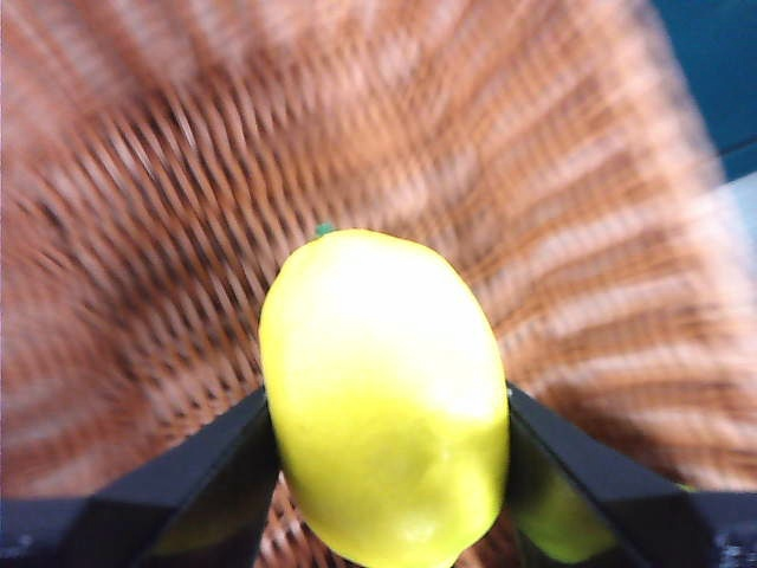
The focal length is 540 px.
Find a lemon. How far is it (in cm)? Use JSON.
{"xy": [385, 463], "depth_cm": 9.4}
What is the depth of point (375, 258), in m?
0.11
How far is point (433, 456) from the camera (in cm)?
9.4
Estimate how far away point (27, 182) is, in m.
0.16
